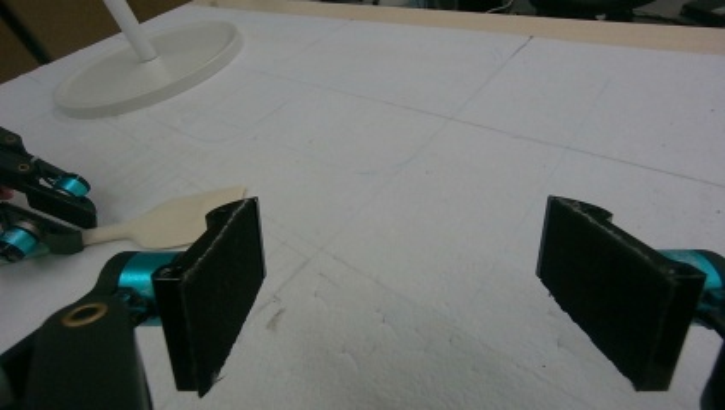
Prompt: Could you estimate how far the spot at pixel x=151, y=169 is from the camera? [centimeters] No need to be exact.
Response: Looking through the camera, the spot at pixel x=151, y=169 is about 27 centimeters away.

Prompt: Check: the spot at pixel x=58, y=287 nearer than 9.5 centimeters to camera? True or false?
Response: False.

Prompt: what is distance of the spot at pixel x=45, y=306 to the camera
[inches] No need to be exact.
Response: The z-distance from the camera to the spot at pixel x=45, y=306 is 8 inches.

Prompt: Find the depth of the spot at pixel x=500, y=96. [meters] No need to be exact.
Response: The spot at pixel x=500, y=96 sits 0.25 meters from the camera.

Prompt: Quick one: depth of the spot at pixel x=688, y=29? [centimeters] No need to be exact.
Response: The z-distance from the camera to the spot at pixel x=688, y=29 is 26 centimeters.

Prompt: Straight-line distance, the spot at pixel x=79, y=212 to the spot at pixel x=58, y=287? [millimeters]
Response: The distance of the spot at pixel x=79, y=212 from the spot at pixel x=58, y=287 is about 44 millimeters.

